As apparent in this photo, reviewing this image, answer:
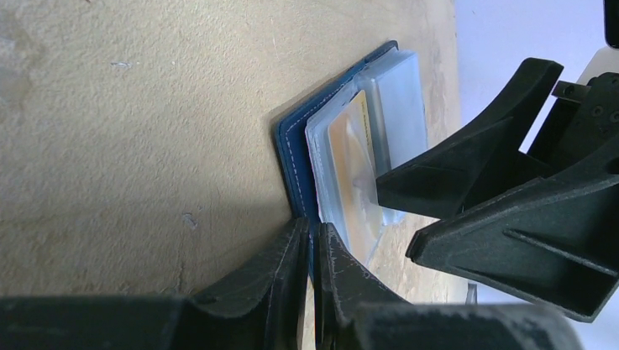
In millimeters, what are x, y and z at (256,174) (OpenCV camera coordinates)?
(-19, 0, 134)

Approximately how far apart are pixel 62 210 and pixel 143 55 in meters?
0.042

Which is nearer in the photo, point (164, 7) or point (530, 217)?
point (164, 7)

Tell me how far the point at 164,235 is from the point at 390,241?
0.195m

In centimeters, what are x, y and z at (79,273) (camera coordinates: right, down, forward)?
(-5.1, 2.2, 8.3)

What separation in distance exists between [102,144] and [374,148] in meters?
0.145

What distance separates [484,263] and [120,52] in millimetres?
145

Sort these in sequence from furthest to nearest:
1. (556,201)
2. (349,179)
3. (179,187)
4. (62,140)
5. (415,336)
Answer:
(349,179) > (556,201) > (179,187) > (62,140) > (415,336)

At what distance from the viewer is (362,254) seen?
0.651ft

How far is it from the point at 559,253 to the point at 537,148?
0.251 feet

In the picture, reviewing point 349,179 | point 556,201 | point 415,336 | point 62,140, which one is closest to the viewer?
point 415,336

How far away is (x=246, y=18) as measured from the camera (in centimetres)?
12.6

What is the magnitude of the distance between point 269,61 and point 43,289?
9.8 cm

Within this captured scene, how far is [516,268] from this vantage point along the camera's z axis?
0.147 metres

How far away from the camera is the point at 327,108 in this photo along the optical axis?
164 mm

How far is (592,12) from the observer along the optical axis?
1.407 feet

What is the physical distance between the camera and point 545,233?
142 mm

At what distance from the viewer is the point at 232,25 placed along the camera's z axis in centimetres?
12.0

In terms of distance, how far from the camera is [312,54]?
0.535 feet

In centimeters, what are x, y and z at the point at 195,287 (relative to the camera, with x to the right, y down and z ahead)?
(-3.4, 3.4, 11.2)

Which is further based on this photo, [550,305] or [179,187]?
[550,305]

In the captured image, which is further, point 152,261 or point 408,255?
point 408,255

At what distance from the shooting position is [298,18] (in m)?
0.153
